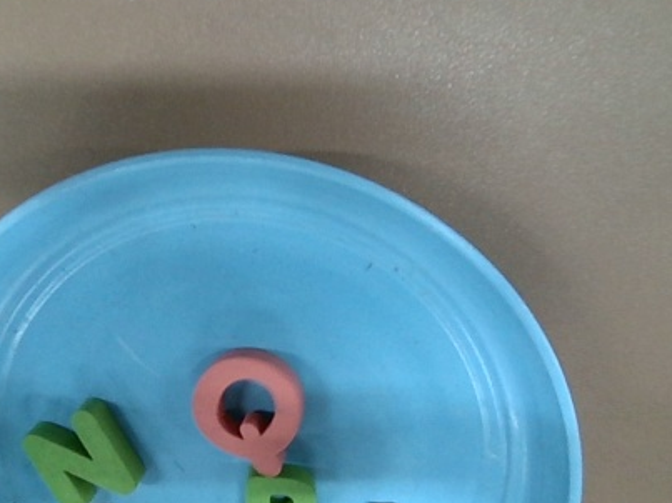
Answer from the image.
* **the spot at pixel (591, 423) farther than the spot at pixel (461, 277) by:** 0.026 meters
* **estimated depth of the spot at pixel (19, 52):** 0.174 meters
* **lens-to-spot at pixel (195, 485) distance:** 0.195 meters
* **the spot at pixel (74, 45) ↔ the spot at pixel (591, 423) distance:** 0.184 meters
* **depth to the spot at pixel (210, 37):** 0.174 meters
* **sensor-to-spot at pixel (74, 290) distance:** 0.179 meters
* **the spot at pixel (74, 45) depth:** 0.174 meters
